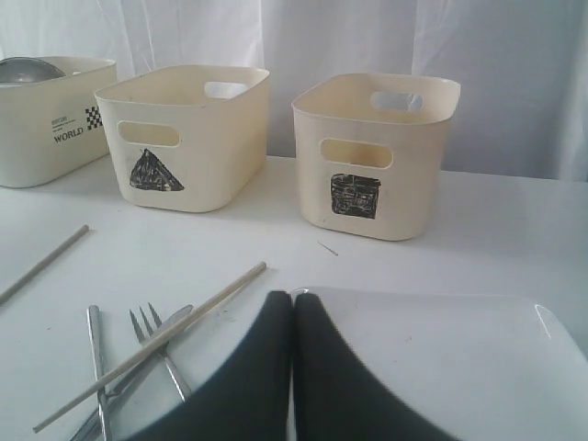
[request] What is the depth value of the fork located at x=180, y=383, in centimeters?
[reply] 33.6 centimeters.
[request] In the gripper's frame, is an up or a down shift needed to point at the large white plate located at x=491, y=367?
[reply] Down.
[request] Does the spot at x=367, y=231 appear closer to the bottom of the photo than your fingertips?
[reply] No.
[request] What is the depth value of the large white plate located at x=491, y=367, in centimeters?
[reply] 33.9 centimeters.
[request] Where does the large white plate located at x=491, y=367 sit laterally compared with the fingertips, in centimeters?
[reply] 14.9 centimeters right.
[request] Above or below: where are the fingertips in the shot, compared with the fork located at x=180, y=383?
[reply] Above.
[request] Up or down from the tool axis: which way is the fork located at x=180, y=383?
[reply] Down.
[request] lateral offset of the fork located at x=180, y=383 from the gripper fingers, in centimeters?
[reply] 8.0 centimeters left.
